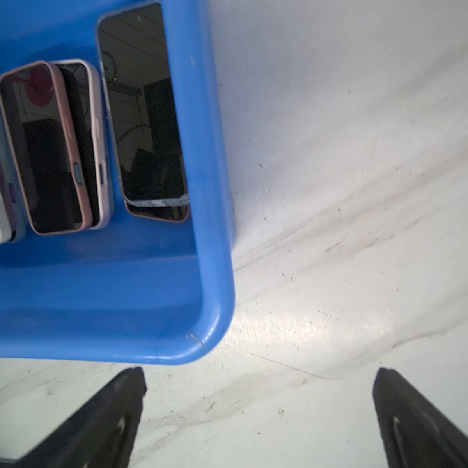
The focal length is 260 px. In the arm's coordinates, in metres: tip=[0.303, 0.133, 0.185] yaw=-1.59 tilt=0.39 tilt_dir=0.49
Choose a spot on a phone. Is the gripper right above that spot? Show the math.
Phone: at (33, 100)
Going straight down, the gripper lands at: (296, 268)
Gap right in the picture ≈ -0.247 m
Gap up in the picture ≈ 0.149 m
Picture right, in the arm's axes = (cos(yaw), sin(yaw)) = (cos(-1.59), sin(-1.59)) = (-0.019, -1.000)
Picture up, in the arm's axes = (-sin(yaw), cos(yaw)) = (1.000, -0.019)
Move = gap right × picture right + gap up × picture up = -0.247 × (-0.019, -1.000) + 0.149 × (1.000, -0.019) = (0.154, 0.244) m
Target = tip + move = (0.303, 0.133) + (0.154, 0.244) = (0.457, 0.377) m
Distance to move = √(0.154² + 0.244²) = 0.289 m
Lined up (within 0.02 m)? 0.289 ≥ 0.02, so no
